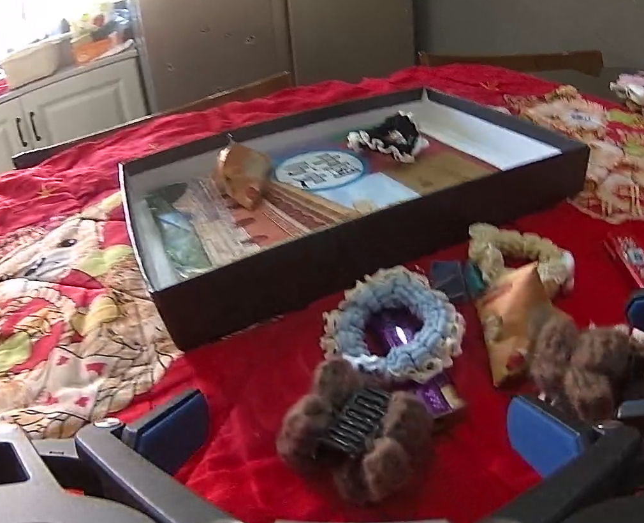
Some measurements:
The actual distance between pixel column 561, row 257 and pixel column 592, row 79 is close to 70 centimetres.
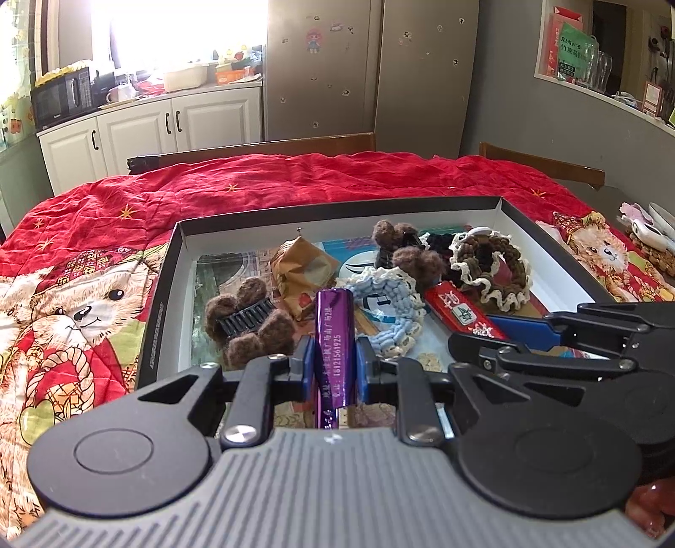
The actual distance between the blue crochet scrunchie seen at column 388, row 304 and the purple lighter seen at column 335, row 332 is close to 6 centimetres.
